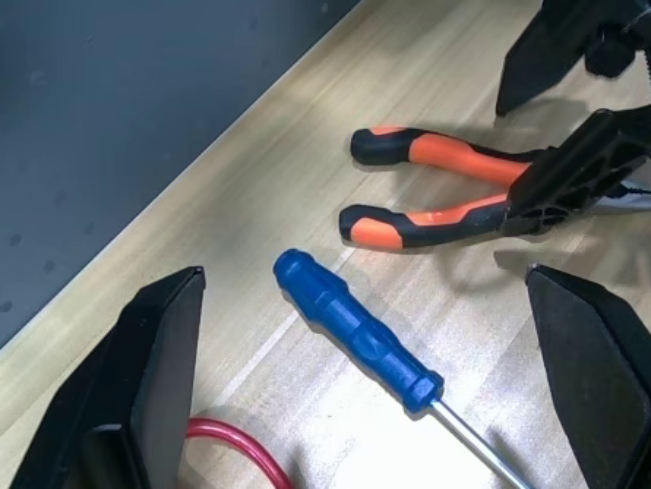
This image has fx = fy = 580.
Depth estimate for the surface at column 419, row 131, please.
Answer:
281 mm
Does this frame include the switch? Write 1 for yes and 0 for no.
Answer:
0
